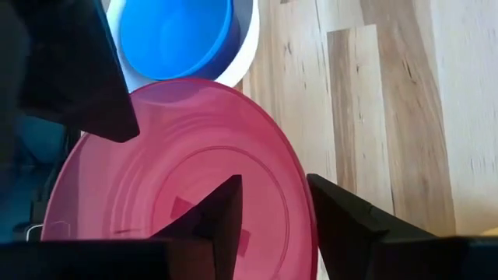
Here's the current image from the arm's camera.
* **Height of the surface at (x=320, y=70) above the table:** 0.00 m
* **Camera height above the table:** 0.24 m
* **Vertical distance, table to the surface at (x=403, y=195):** 0.00 m
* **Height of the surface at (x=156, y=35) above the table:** 0.02 m
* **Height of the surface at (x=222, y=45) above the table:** 0.05 m
